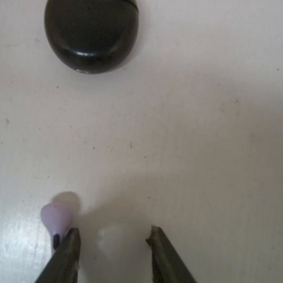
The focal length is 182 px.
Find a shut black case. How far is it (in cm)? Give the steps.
Pixel: (91, 28)
Opposite edges: (44, 26), (138, 26)
Size in pixels = 138 - 44 = 94 px
True size ≈ 4.8 cm
Depth = focal length · true size / size in pixels = 182 · 4.8 / 94 = 9.3 cm
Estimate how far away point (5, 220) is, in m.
0.099
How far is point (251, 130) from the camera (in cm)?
10.2
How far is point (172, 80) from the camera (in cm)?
10.5
